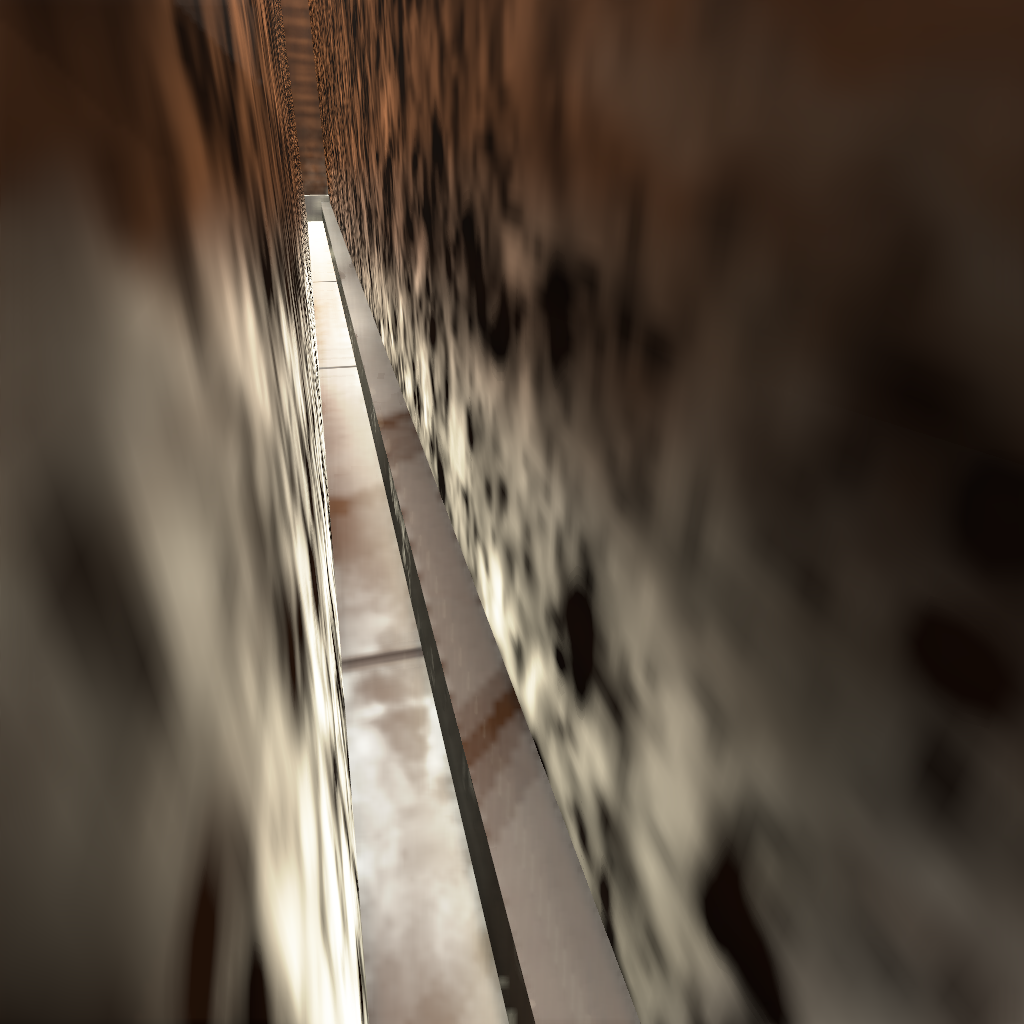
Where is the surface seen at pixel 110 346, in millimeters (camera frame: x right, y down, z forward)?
(-26, -11, 44)

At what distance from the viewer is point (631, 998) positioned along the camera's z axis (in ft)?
0.670

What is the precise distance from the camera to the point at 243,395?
0.354 feet

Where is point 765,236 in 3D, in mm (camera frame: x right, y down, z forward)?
(39, -42, 102)

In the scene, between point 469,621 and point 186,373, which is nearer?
point 186,373

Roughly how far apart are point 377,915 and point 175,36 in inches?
11.97

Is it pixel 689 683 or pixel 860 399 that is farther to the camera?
pixel 689 683

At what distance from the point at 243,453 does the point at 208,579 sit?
3.9cm

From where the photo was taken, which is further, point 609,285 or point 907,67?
point 609,285

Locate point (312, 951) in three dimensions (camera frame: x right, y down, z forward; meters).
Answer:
(-0.033, 0.072, 0.111)

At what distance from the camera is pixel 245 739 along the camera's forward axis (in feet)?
0.246

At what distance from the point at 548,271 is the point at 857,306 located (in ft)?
0.418

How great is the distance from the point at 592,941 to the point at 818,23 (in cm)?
24.2

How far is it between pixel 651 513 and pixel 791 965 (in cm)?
8.8

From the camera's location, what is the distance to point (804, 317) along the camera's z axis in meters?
0.096

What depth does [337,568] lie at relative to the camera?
50.5cm

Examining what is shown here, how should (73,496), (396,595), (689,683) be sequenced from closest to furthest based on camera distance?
(73,496), (689,683), (396,595)

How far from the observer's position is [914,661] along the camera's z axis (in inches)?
3.31

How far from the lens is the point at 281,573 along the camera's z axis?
0.133 metres

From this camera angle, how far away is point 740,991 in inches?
5.41

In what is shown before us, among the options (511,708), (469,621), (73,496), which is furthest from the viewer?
(469,621)

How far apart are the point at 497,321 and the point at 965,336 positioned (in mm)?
209

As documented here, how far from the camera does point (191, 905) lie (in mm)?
48
